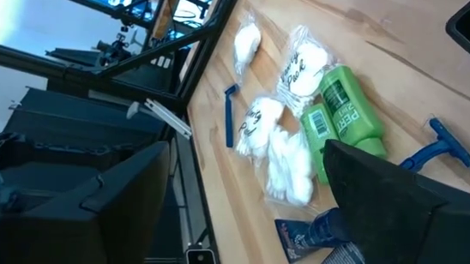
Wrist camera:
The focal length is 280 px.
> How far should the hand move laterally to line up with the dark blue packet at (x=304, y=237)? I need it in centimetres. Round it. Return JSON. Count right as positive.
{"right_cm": 6}
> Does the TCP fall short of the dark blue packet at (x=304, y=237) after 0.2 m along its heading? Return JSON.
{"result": false}
